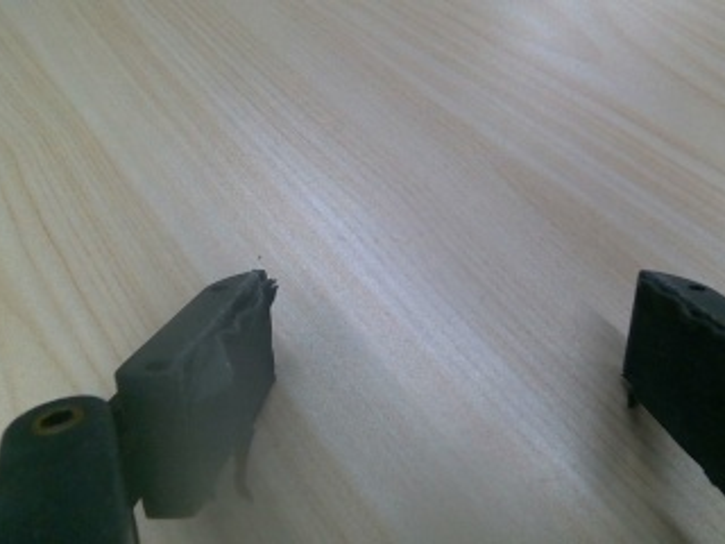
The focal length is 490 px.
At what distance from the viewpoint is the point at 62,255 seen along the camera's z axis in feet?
0.417

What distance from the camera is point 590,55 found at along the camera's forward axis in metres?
0.147

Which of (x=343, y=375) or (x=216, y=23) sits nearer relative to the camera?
(x=343, y=375)

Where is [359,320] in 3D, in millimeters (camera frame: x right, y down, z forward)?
(-1, 11, 112)

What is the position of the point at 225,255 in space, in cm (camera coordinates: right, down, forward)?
(-3.3, -0.4, 12.3)

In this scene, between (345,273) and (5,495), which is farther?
(345,273)

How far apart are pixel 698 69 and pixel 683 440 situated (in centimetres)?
12.6

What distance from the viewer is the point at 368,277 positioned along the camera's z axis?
0.383ft

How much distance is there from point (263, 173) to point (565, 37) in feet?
0.344

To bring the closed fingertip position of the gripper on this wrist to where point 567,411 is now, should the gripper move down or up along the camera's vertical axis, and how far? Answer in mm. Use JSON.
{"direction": "down", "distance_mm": 22}

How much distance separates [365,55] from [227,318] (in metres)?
0.111

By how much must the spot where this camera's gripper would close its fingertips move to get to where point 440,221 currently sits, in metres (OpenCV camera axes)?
(0.001, -0.019, 0.012)

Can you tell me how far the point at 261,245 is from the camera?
0.405ft

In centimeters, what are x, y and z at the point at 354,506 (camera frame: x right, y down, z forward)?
(-0.1, 4.4, 9.3)

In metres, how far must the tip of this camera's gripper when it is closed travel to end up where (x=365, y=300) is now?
0.018

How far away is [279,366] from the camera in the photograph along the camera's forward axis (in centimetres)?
10.8

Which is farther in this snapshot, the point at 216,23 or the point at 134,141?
the point at 216,23

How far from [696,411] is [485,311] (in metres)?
0.049

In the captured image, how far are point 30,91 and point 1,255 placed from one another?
59 mm

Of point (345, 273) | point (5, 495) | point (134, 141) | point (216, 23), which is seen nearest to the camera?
point (5, 495)

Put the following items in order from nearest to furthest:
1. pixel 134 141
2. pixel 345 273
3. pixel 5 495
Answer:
1. pixel 5 495
2. pixel 345 273
3. pixel 134 141

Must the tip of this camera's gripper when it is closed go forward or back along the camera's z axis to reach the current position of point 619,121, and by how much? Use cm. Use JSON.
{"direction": "forward", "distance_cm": 2.3}

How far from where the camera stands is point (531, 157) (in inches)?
5.12

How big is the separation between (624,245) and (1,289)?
149mm

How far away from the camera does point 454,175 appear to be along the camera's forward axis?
0.423 ft

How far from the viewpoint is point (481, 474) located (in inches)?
3.68

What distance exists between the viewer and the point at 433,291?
0.113m
